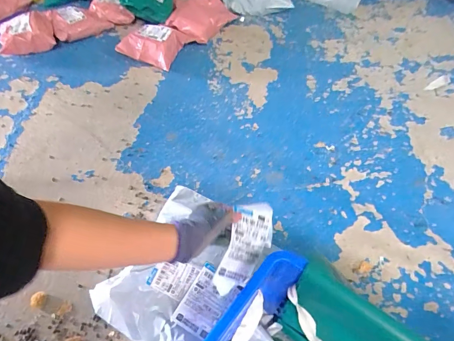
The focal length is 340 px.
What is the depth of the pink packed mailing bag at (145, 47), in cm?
124.2
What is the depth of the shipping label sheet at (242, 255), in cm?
59.7
